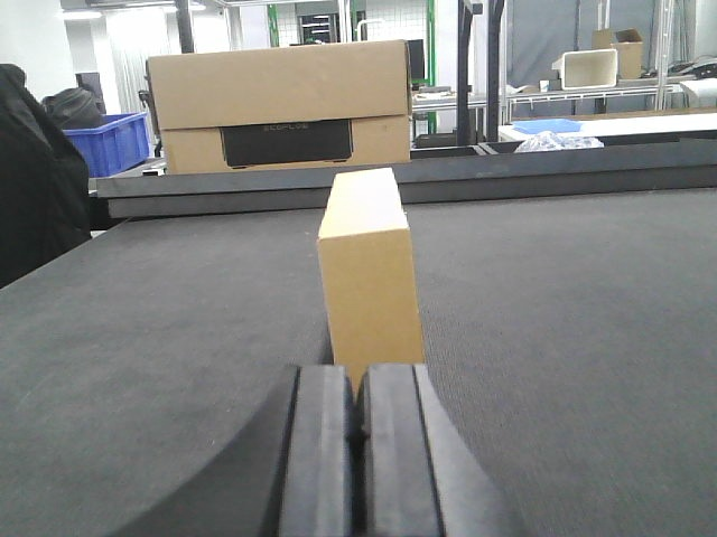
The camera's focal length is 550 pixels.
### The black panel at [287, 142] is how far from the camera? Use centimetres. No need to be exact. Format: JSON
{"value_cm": 105}

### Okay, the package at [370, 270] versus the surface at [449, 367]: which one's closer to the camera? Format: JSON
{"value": "package at [370, 270]"}

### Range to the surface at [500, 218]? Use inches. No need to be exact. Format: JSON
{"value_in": 34}

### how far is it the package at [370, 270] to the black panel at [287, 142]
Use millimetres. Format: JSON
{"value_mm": 780}

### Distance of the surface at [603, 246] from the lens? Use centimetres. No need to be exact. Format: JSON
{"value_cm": 71}

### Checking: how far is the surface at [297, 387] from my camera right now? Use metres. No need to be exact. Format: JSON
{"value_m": 0.10}

